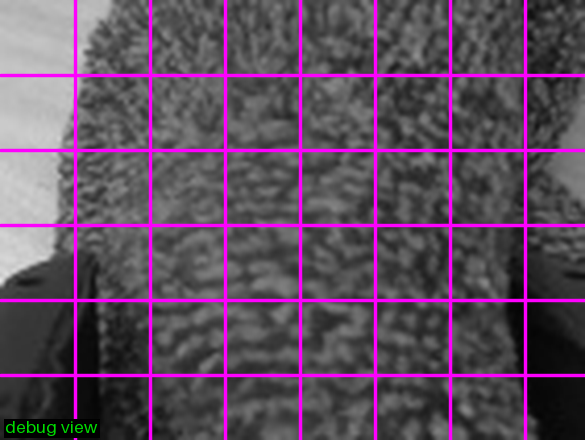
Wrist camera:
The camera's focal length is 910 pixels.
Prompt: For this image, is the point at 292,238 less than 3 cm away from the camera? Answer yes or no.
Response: no

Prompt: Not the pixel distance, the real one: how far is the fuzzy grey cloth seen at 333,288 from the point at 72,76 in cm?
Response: 10.2 cm

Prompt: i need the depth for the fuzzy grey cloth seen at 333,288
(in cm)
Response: 6.7 cm

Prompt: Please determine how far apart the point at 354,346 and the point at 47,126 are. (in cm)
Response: 10.0 cm

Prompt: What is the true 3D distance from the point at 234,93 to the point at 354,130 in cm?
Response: 1.2 cm

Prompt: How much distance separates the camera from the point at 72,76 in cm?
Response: 15.5 cm

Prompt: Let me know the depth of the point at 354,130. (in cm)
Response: 7.6 cm

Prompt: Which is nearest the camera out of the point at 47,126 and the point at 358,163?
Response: the point at 358,163

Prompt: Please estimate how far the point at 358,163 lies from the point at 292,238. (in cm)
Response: 1.0 cm

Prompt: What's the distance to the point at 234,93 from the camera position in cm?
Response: 8.0 cm

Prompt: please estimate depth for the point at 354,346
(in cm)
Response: 6.4 cm

